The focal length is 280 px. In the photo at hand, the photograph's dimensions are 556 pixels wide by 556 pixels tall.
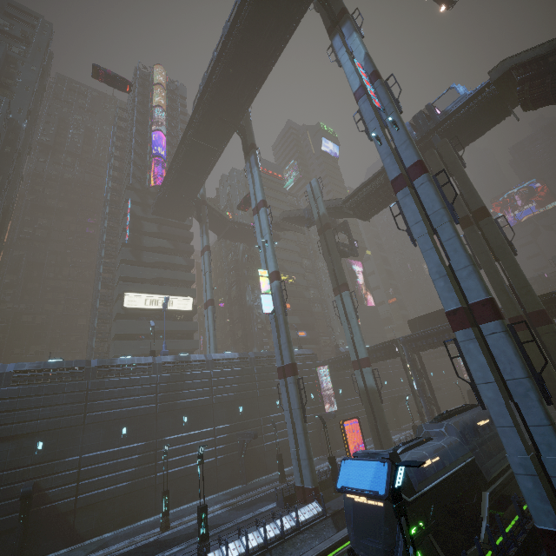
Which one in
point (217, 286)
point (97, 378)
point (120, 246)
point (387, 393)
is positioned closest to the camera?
point (97, 378)

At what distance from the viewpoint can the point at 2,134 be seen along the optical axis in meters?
42.5

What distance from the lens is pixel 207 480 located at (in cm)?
2806

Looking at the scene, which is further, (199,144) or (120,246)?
(120,246)

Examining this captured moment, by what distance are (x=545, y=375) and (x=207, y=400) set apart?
2965 centimetres

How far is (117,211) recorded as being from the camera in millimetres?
56312

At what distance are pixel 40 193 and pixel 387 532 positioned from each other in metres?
88.2

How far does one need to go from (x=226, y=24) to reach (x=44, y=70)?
50284mm

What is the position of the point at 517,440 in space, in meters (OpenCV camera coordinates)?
(10.20, 6.90, 11.84)

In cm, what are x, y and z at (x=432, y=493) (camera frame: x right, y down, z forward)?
(629, 881, 1134)

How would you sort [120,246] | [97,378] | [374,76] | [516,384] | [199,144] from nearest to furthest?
1. [516,384]
2. [374,76]
3. [97,378]
4. [199,144]
5. [120,246]

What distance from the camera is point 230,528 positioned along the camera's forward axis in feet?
62.9

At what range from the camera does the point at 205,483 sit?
2789cm

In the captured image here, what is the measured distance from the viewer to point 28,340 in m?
55.4

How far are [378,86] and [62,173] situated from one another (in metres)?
82.4

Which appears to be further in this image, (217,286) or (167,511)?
(217,286)

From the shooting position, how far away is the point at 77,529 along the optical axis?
21672 millimetres

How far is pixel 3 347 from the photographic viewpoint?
51.9m

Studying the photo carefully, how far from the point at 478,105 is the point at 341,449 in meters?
42.7

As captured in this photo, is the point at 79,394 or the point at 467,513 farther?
the point at 79,394

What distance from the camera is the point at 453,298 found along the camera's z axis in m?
14.4

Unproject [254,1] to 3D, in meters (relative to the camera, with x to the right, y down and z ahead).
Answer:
(-2.21, -25.64, 25.77)

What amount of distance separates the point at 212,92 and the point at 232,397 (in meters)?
35.9
